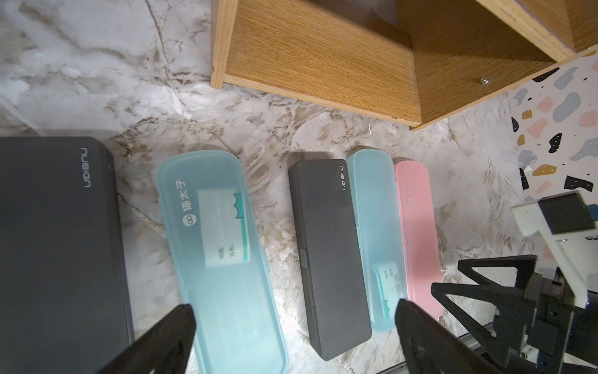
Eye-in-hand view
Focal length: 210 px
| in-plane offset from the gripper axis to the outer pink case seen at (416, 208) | Right by 18.1 cm / down by 7.0 cm. |
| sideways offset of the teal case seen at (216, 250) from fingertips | Left by 6.9 cm. |
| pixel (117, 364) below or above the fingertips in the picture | Below. |
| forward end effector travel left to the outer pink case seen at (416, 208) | 20.8 cm. |
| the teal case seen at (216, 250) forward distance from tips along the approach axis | 8.2 cm. |
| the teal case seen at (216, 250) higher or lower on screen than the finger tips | Higher. |
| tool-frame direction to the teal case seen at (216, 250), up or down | Down. |
